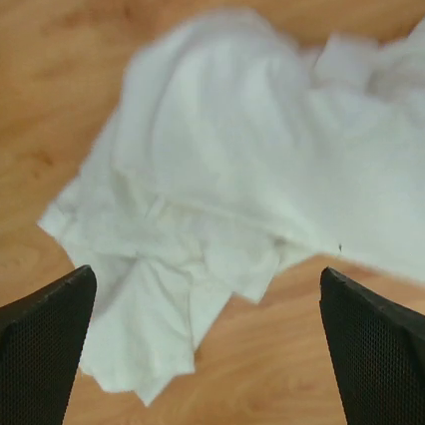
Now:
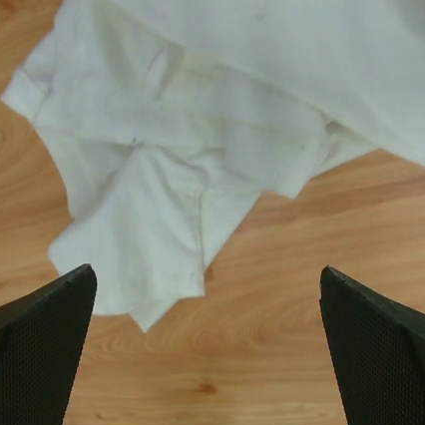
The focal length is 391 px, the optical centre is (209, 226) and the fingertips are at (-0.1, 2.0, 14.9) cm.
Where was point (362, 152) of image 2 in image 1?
[305, 257]
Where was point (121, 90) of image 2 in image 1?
[127, 218]
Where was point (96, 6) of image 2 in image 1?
[110, 163]
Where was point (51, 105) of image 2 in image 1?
[75, 228]
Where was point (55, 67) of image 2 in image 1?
[79, 202]
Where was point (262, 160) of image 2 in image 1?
[231, 265]
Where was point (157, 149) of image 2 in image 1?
[154, 259]
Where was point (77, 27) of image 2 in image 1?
[96, 175]
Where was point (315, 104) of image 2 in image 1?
[264, 228]
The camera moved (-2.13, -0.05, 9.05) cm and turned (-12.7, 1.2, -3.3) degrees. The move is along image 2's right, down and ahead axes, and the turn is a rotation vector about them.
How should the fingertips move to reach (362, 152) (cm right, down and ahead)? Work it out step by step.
Same point in image 1: (305, 257)
Lens distortion: small
With the camera's turn undone = (305, 257) rotated by (12.7, -1.2, 3.3) degrees = (297, 175)
Disparity in x = 297 − 362 = -65 px
Pixels from centre = 297 − 209 = 88 px
Depth = (focal length × move right − pixels from centre × move ahead) / disparity = (391 × (-2.13) − 88 × 9.05) / (-65) = (-832.83 − 796.4) / (-65) = -1629.23 / (-65) = 25.1 cm
Right of the camera = (x − centre x) × depth / focal length = (362 − 209) × 25.1 / 391 = 9.8 cm
Down from the camera = (y − centre y) × depth / focal length = (152 − 226) × 25.1 / 391 = -4.8 cm
From the fingertips = (right, down, depth) − fingertips = (9.8, -4.8, 25.1) − (-0.1, 2.0, 14.9) = (9.9, -6.8, 10.2) cm
Between the fingers? no
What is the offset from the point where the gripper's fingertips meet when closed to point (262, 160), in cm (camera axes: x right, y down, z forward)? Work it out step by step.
Same point in image 1: (231, 265)
Lens distortion: small
With the camera's turn undone = (231, 265) rotated by (12.7, -1.2, 3.3) degrees = (223, 179)
Disparity in x = 223 − 262 = -39 px
Pixels from centre = 223 − 209 = 14 px
Depth = (focal length × move right − pixels from centre × move ahead) / disparity = (391 × (-2.13) − 14 × 9.05) / (-39) = (-832.83 − 126.7) / (-39) = -959.53 / (-39) = 24.6 cm
Right of the camera = (x − centre x) × depth / focal length = (262 − 209) × 24.6 / 391 = 3.3 cm
Down from the camera = (y − centre y) × depth / focal length = (160 − 226) × 24.6 / 391 = -4.2 cm
From the fingertips = (right, down, depth) − fingertips = (3.3, -4.2, 24.6) − (-0.1, 2.0, 14.9) = (3.4, -6.2, 9.7) cm
Between the fingers? no
